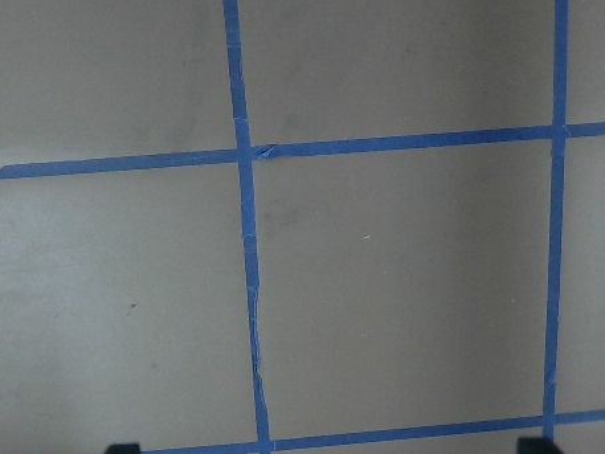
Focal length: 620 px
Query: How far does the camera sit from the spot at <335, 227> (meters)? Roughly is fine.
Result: I'd say 0.47m.
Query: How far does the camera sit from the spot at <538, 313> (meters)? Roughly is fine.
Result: I'd say 0.50m.
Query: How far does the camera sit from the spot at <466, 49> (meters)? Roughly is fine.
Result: I'd say 0.45m.
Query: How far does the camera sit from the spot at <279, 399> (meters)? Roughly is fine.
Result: I'd say 0.49m.
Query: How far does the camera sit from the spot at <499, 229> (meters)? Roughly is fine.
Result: I'd say 0.48m.
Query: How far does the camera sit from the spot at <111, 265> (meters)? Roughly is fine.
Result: I'd say 0.46m.
